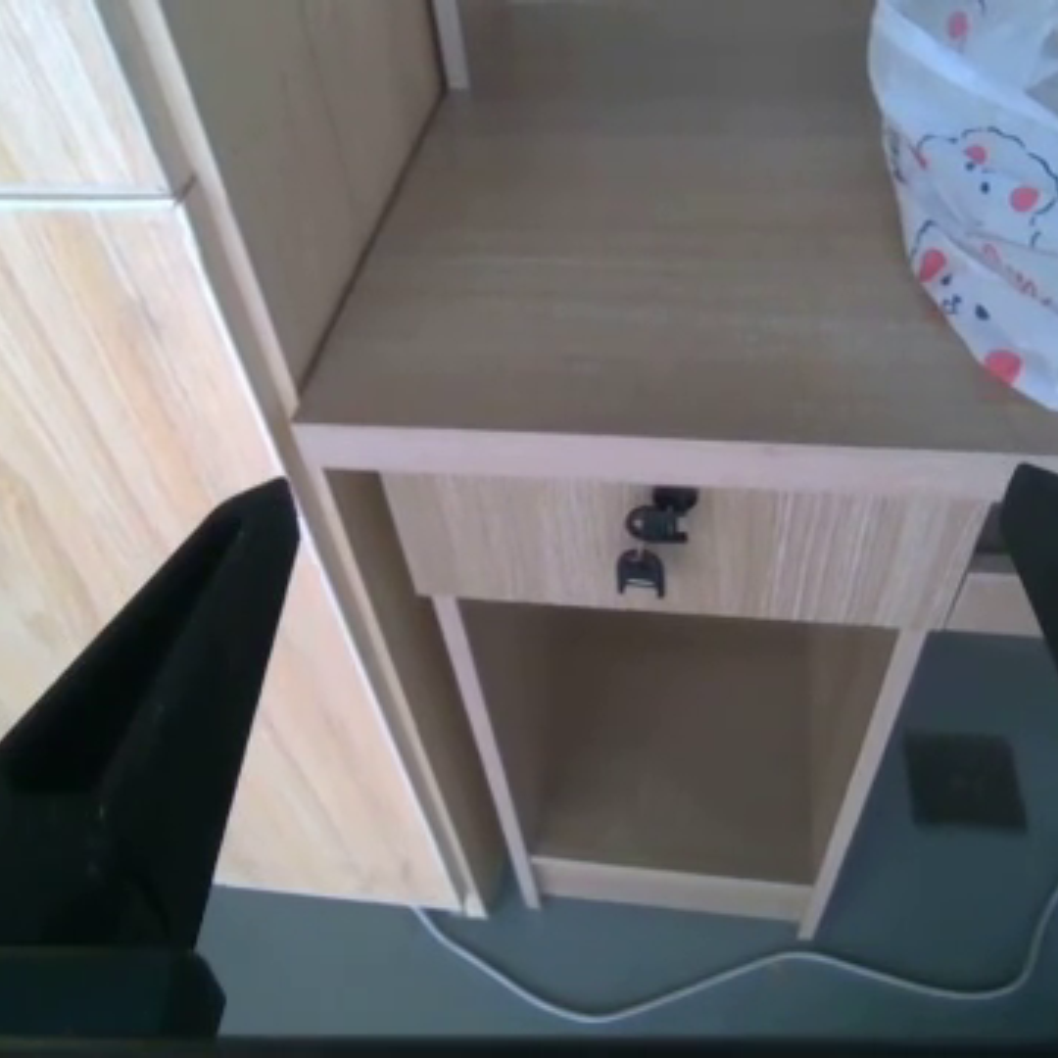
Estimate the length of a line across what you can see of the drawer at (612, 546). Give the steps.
Actual size ≈ 28.8 cm
Opposite edges: (401, 536), (964, 565)
Apparent size = √((964 − 401)² + (565 − 536)²) = 564 px
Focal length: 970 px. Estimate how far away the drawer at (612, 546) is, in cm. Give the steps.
Depth = focal length × actual size / apparent size = 970 × 28.8 / 564 = 49.5 cm
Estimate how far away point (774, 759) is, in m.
0.933
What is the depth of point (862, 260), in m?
0.495
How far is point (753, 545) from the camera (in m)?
0.482
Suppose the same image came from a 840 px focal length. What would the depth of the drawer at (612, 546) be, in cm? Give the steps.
Depth = focal length × actual size / apparent size = 840 × 28.8 / 564 = 42.9 cm
